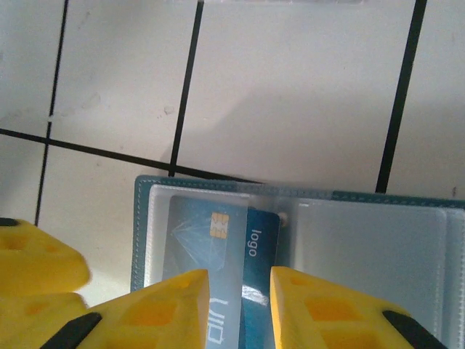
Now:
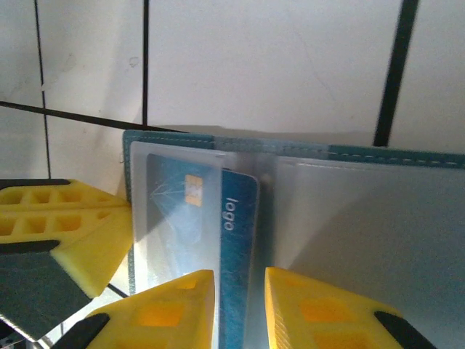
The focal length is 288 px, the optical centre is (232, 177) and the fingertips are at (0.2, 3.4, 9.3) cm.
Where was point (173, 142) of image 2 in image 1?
[197, 186]
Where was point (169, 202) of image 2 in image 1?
[192, 236]
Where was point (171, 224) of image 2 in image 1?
[192, 256]
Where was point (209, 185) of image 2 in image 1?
[235, 221]
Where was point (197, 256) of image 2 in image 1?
[220, 280]
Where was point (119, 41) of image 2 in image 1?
[155, 90]
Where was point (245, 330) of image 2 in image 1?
[264, 342]
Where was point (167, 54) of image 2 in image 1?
[205, 109]
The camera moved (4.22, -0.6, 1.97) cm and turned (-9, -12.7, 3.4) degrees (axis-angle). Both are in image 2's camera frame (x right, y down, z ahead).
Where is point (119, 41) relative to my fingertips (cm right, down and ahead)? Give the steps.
Match in image 1: (155, 90)
Lens distortion: small
With the camera's turn undone = (155, 90) rotated by (9, 12.7, -3.4) degrees = (212, 45)
Parallax in x = 212 - 119 = 93 px
Pixels from centre = 212 - 232 = -20 px
Depth = (focal length * move right - pixels from centre * move ahead) / parallax = (288 * 4.22 - (-20) * 1.97) / 93 = (1215.36 - (-39.4)) / 93 = 1254.76 / 93 = 13.5 cm
Right of the camera = (x - centre x) * depth / focal length = (119 - 232) * 13.5 / 288 = -5.3 cm
Down from the camera = (y - centre y) * depth / focal length = (41 - 177) * 13.5 / 288 = -6.4 cm
Offset = (right, down, depth) - fingertips = (-5.3, -6.4, 13.5) - (0.2, 3.4, 9.3) = (-5.5, -9.8, 4.2) cm
If I closed now, would that point be between the fingertips? no
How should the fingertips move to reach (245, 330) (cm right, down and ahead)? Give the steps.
Match in image 1: (264, 342)
Lens distortion: small
With the camera's turn undone = (264, 342) rotated by (9, 12.7, -3.4) degrees = (335, 289)
Parallax in x = 335 - 245 = 90 px
Pixels from centre = 335 - 232 = 103 px
Depth = (focal length * move right - pixels from centre * move ahead) / parallax = (288 * 4.22 - 103 * 1.97) / 90 = (1215.36 - 202.91) / 90 = 1012.45 / 90 = 11.2 cm
Right of the camera = (x - centre x) * depth / focal length = (245 - 232) * 11.2 / 288 = 0.5 cm
Down from the camera = (y - centre y) * depth / focal length = (330 - 177) * 11.2 / 288 = 5.9 cm
Offset = (right, down, depth) - fingertips = (0.5, 5.9, 11.2) - (0.2, 3.4, 9.3) = (0.3, 2.5, 1.9) cm
If I closed now, would that point be between the fingertips? no
